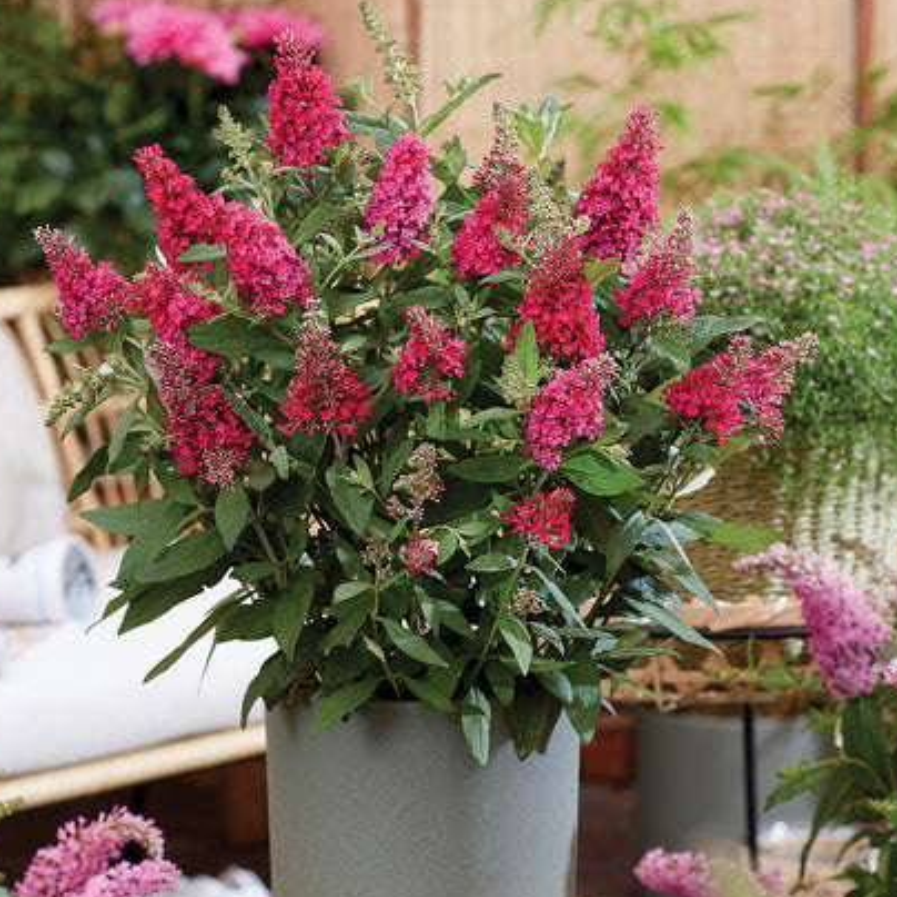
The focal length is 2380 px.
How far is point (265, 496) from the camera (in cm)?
164.1
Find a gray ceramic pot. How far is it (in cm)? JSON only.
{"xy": [418, 844], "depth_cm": 166.3}
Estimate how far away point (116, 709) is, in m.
2.78
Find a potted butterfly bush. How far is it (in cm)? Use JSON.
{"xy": [414, 485], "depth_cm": 155.9}
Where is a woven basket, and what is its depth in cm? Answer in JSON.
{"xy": [804, 518], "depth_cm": 233.9}
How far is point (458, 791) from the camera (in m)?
1.67
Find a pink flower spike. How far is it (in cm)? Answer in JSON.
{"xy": [622, 192], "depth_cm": 160.7}
